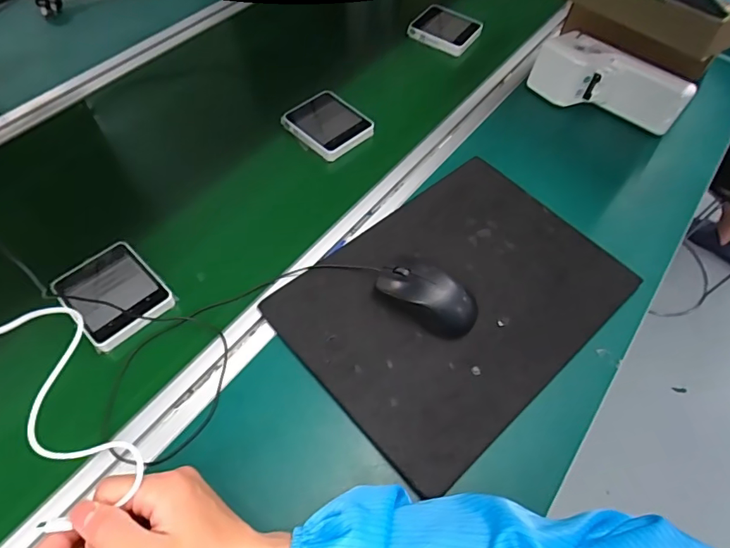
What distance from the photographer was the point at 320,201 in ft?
1.990

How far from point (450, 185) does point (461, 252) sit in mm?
106

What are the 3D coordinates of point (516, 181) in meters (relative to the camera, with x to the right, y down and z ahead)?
(0.201, -0.122, 0.642)

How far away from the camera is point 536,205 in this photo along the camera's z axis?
1.965 feet

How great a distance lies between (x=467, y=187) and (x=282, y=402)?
34.7 cm

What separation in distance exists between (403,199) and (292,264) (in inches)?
6.54

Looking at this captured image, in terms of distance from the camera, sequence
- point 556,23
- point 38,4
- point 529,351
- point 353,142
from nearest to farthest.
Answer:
point 529,351 < point 353,142 < point 38,4 < point 556,23

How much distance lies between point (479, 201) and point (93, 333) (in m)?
0.450

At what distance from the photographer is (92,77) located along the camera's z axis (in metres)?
0.670

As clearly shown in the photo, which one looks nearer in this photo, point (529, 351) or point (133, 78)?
point (529, 351)

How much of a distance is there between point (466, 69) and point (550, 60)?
0.131 meters

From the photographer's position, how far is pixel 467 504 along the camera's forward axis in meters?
0.371

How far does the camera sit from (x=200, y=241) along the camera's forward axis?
1.826 ft

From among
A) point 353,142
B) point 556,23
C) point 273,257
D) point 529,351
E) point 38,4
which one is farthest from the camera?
point 556,23

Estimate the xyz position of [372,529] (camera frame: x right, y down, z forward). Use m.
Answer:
(0.005, 0.177, 0.335)

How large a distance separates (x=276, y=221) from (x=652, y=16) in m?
0.519

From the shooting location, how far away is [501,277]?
533 millimetres

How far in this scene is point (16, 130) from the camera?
23.94 inches

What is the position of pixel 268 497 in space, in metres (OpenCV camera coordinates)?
(-0.083, 0.192, 0.416)

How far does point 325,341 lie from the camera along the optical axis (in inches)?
18.81

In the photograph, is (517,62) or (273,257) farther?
(517,62)

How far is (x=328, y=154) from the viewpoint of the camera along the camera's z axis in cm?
62.9

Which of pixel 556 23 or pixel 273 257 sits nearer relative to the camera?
pixel 273 257
